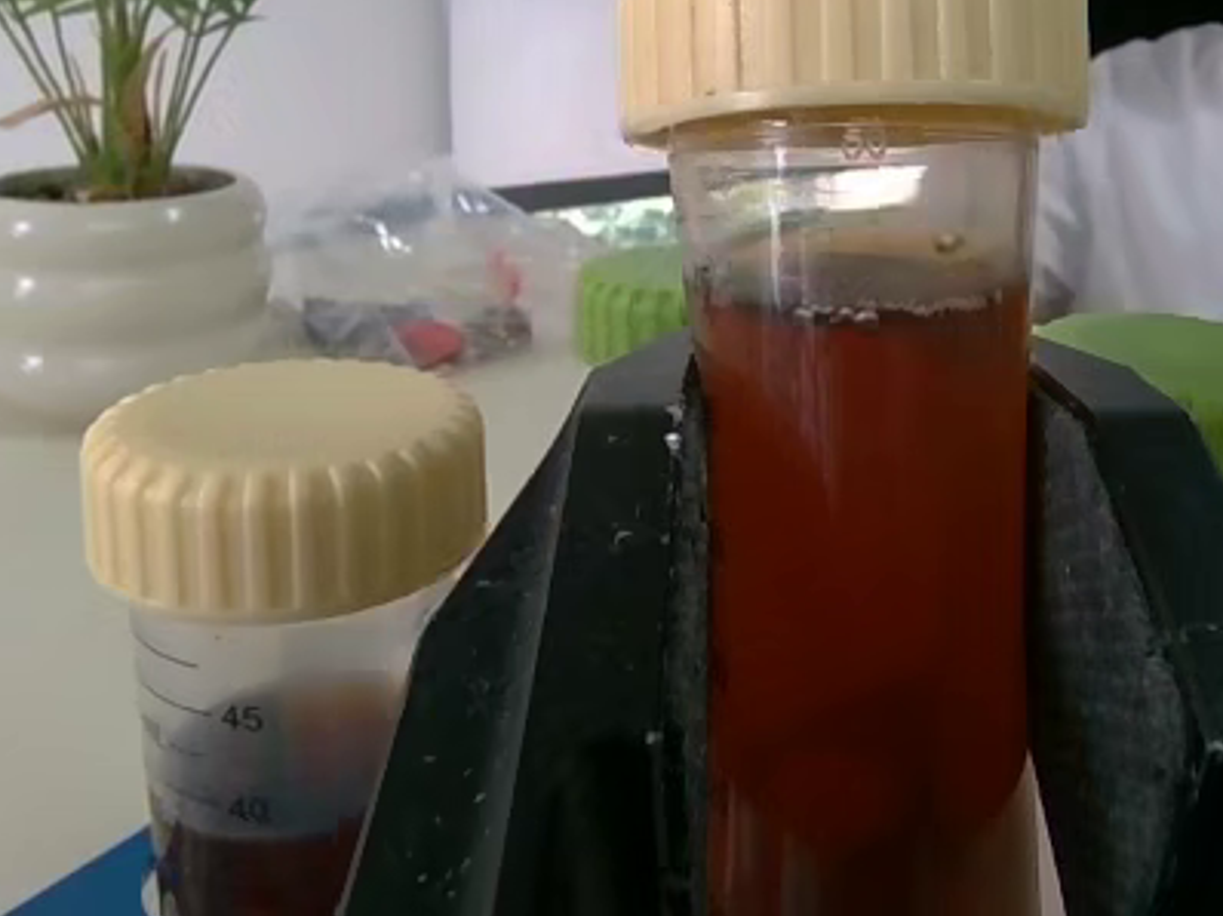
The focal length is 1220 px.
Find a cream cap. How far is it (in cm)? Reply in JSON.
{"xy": [296, 490], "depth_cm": 9.7}
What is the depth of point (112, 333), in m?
0.395
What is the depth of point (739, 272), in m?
0.078
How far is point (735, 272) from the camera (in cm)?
7.8
